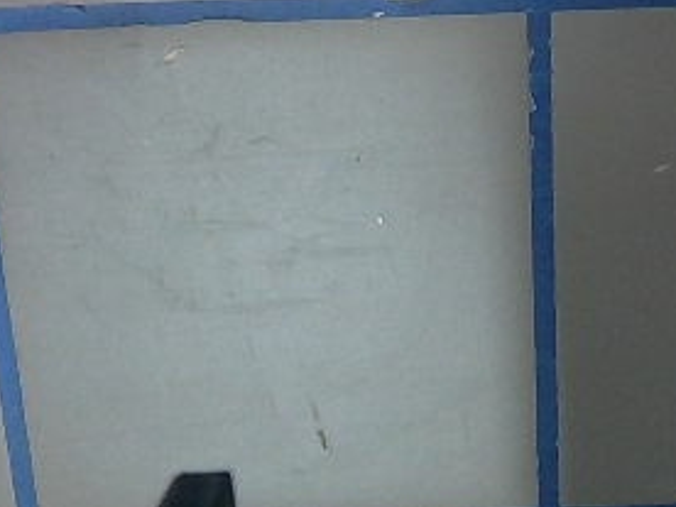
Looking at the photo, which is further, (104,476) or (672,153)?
(104,476)

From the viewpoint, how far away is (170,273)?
52.2cm

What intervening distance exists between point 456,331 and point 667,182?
0.378ft

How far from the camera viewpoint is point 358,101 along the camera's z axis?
49.0 centimetres

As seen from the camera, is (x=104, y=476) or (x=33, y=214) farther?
(x=104, y=476)

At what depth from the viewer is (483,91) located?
0.483 metres

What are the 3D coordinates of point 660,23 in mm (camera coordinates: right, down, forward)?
(135, -97, 466)

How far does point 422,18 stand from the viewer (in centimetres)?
47.7

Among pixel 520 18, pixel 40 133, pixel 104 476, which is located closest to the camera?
pixel 520 18

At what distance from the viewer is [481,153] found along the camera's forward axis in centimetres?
49.1

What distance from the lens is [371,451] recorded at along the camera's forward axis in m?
0.537

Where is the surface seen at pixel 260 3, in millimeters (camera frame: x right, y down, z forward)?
(-32, -104, 483)

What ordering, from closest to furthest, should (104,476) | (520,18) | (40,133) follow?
(520,18)
(40,133)
(104,476)

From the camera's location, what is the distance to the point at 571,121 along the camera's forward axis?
1.581ft

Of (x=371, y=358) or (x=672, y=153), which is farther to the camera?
(x=371, y=358)

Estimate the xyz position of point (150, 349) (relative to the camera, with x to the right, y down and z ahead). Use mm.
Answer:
(-83, 43, 533)

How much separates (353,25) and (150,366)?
0.180 meters

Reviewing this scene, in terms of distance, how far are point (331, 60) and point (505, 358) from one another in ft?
0.507

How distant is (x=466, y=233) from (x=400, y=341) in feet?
0.192

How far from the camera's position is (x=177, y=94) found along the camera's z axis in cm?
49.8

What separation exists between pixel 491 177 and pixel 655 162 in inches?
2.82

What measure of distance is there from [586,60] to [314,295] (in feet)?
0.520

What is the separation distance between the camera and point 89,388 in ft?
1.778
